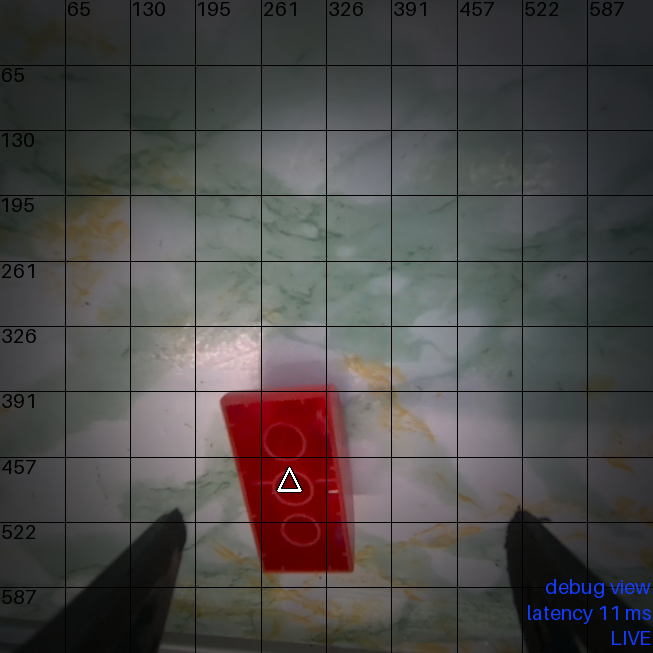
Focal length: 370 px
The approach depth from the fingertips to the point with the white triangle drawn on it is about 0.02 m.
